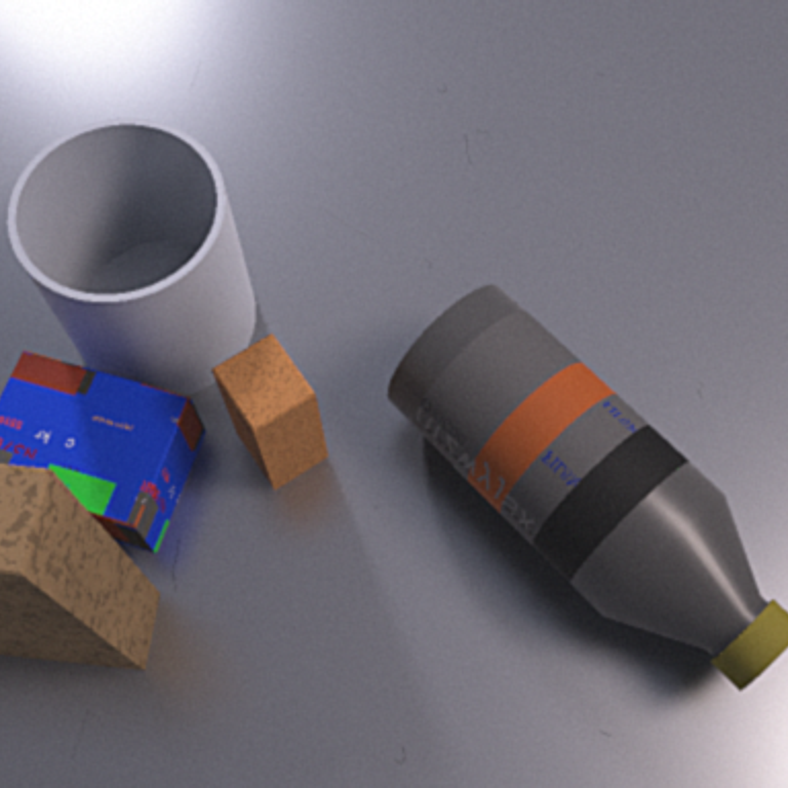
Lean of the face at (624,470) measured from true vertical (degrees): 87°
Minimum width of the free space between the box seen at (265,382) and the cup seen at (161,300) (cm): 2.4 cm
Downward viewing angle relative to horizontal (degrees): 66°
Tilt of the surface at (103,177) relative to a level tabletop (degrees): 90°
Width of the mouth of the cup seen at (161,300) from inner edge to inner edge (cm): 6.9 cm
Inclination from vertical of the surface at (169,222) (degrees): 0°
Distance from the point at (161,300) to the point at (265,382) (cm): 4.4 cm
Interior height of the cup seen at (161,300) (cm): 7.7 cm
